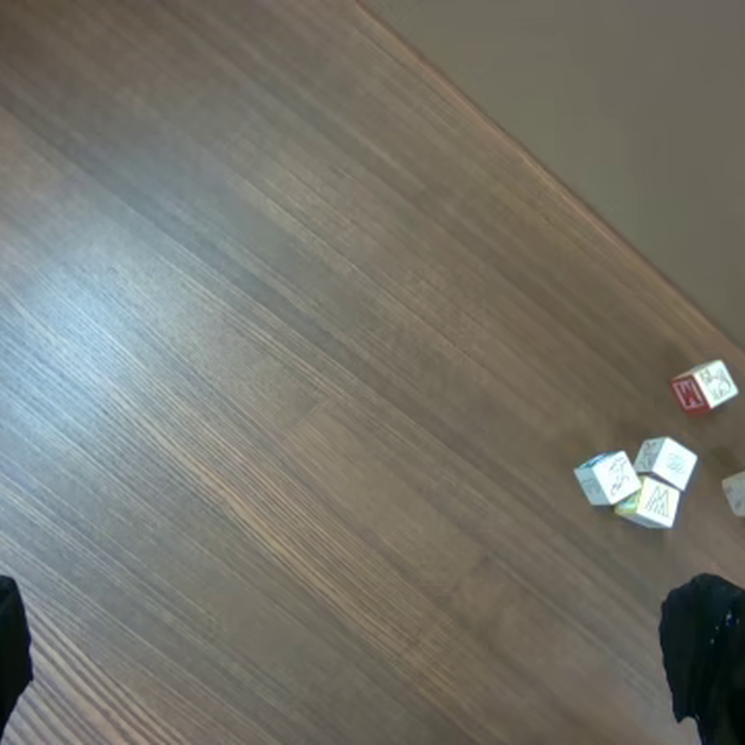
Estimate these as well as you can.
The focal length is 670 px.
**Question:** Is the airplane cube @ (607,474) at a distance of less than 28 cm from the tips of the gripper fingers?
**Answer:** no

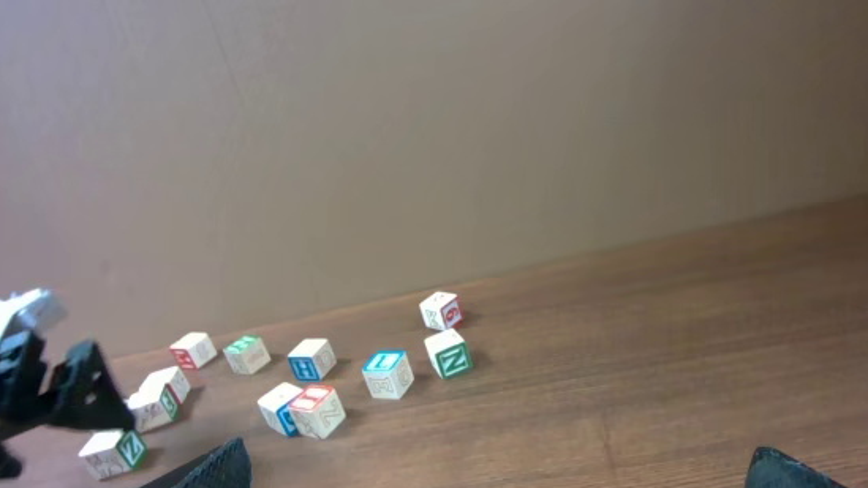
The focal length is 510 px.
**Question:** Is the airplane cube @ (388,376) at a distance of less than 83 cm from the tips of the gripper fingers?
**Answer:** yes

